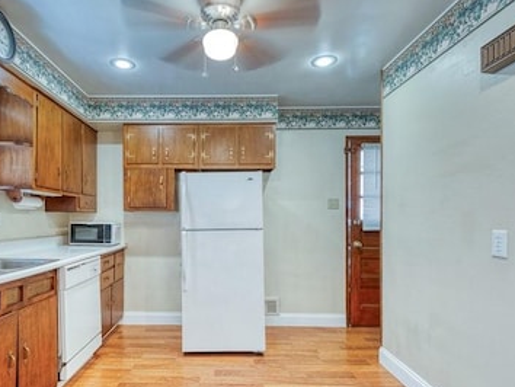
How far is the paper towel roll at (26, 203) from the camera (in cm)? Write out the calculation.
Edge pixels: (12, 202), (44, 202)
Physical size ≈ 26.1 cm
Size in the image = 44 − 12 = 32 px
Focal length ≈ 370 px
Distance from the camera = focal length × physical size ÷ size in the image = 370 × 26.1 ÷ 32 = 301.8 cm
